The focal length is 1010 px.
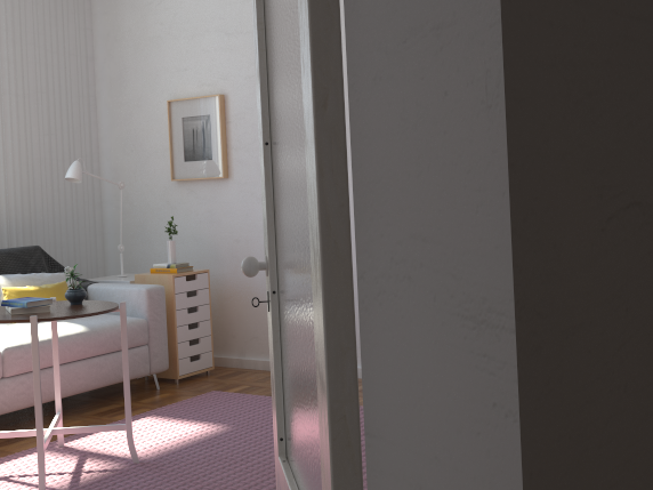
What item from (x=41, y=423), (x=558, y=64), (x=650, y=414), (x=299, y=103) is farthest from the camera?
(x=41, y=423)

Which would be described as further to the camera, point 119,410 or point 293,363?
point 119,410

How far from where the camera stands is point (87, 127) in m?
6.68

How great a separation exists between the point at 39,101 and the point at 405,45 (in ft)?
19.9

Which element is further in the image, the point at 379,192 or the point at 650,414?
the point at 650,414

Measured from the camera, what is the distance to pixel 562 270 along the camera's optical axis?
650 mm

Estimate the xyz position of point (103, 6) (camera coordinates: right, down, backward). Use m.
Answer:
(-1.52, -1.63, -6.77)

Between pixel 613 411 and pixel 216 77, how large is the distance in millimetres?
5765

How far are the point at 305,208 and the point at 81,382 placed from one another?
4.65m

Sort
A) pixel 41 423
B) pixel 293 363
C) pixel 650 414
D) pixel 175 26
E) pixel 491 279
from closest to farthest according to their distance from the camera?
pixel 491 279
pixel 650 414
pixel 293 363
pixel 41 423
pixel 175 26

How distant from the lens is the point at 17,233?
6.16 m

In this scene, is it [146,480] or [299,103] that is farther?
[146,480]

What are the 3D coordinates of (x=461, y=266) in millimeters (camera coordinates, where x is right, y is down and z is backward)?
(78, 12, -596)

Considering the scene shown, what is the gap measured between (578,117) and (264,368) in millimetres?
5679

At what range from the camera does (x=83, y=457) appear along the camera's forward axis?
14.2ft

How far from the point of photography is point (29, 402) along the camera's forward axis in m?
4.88

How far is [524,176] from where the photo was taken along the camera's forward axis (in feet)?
1.96

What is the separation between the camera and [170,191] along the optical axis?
6.58 meters

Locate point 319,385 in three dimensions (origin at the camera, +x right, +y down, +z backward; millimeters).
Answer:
(-5, 92, -672)

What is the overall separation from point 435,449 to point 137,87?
6299mm

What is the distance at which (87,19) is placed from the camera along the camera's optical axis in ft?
22.3

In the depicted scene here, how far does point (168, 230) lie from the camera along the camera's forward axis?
6.07m

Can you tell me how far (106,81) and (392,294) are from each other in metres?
6.47
